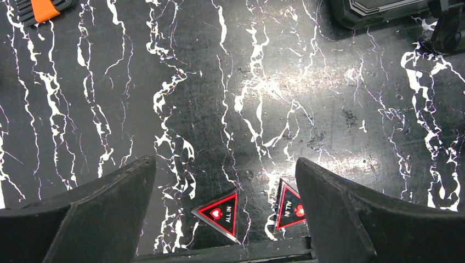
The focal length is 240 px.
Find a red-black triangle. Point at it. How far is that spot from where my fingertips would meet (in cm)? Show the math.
Where the fingertips would meet: at (224, 162), depth: about 14.9 cm
Red-black triangle: at (217, 212), depth: about 30.7 cm
Forward = object depth - fingertip depth = 30.7 - 14.9 = 15.8 cm
Right of the fingertips: about -1.2 cm
Down from the fingertips: about 8.4 cm
Distance = sqrt(forward^2 + right^2 + down^2) = sqrt(15.8^2 + (-1.2)^2 + 8.4^2) = 17.9 cm
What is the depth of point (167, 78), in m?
0.31
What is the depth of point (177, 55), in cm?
31.2
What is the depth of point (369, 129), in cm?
29.7
